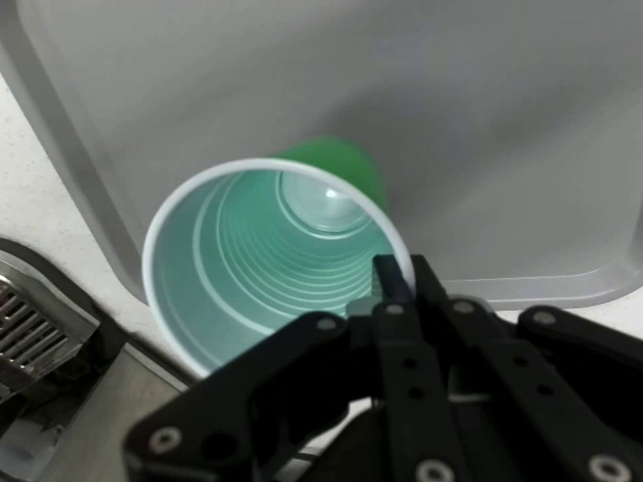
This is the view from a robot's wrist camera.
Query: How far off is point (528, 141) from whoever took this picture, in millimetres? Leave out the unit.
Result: 308
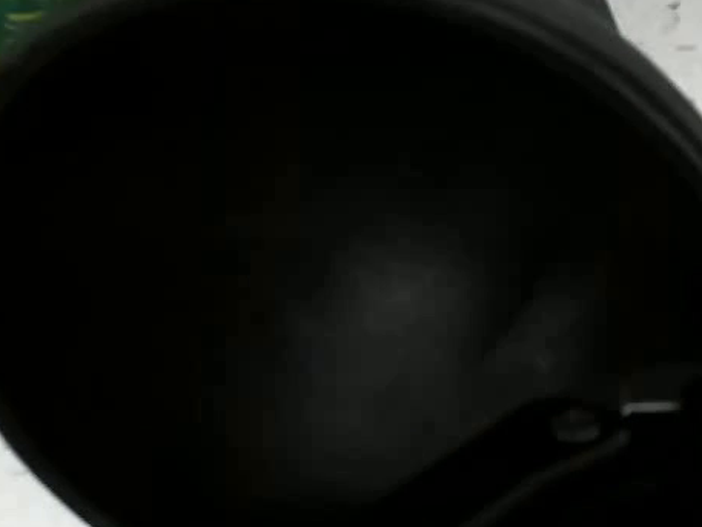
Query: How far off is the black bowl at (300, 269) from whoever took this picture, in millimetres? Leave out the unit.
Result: 194
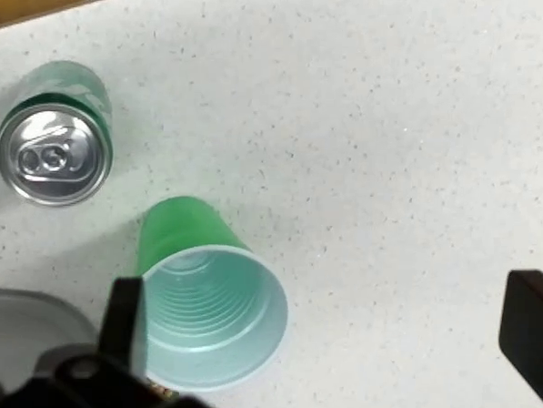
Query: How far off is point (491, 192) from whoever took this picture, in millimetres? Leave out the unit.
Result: 508
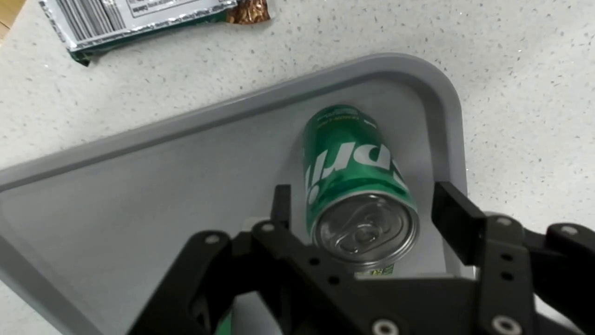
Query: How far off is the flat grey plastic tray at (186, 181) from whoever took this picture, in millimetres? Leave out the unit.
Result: 276
